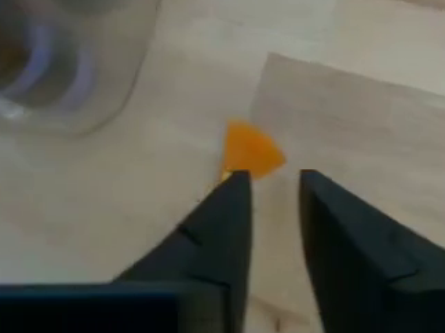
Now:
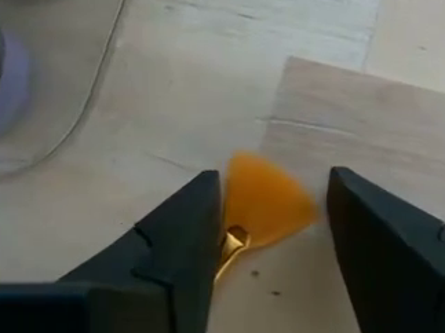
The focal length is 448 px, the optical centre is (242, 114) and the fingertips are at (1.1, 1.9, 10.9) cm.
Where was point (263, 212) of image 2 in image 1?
[250, 159]
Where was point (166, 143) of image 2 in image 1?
[184, 112]
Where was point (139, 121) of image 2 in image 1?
[166, 98]
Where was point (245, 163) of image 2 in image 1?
[239, 128]
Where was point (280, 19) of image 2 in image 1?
[262, 25]
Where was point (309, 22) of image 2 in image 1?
[283, 27]
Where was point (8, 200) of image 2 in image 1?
[81, 150]
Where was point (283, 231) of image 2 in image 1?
[263, 170]
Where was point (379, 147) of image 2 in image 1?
[329, 116]
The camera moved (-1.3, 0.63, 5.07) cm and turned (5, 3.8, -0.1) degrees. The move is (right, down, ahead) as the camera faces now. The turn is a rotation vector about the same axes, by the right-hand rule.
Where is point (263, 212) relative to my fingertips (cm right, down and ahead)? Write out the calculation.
Same point in image 1: (250, 159)
Lens distortion: small
With the camera's turn undone = (250, 159) rotated by (-5, -3.8, 0.1) degrees = (220, 199)
Shift in x = 220 - 263 = -43 px
Pixels from centre = 220 - 242 = -22 px
Depth = (focal length * move right - pixels from centre * move ahead) / shift = (448 * (-1.3) - (-22) * 5.07) / (-43) = (-582.4 - (-111.54)) / (-43) = -470.86 / (-43) = 11.0 cm
Right of the camera = (x - centre x) * depth / focal length = (263 - 242) * 11.0 / 448 = 0.5 cm
Down from the camera = (y - centre y) * depth / focal length = (212 - 114) * 11.0 / 448 = 2.4 cm
From the fingertips = (right, down, depth) - fingertips = (0.5, 2.4, 11.0) - (1.1, 1.9, 10.9) = (-0.6, 0.5, 0.1) cm
Would the fingertips close on that exact spot? yes
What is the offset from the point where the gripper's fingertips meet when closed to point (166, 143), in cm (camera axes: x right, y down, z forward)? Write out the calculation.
Same point in image 1: (184, 112)
Lens distortion: small, but the parallax is too slight for a reliable depth
Depth ≈ 11.0 cm
Right of the camera = (x - centre x) * depth / focal length = (166 - 242) * 11.0 / 448 = -1.9 cm
Down from the camera = (y - centre y) * depth / focal length = (143 - 114) * 11.0 / 448 = 0.7 cm
From the fingertips = (right, down, depth) - fingertips = (-1.9, 0.7, 11.0) - (1.1, 1.9, 10.9) = (-3.0, -1.2, 0.1) cm
Would the fingertips close on that exact spot? maybe
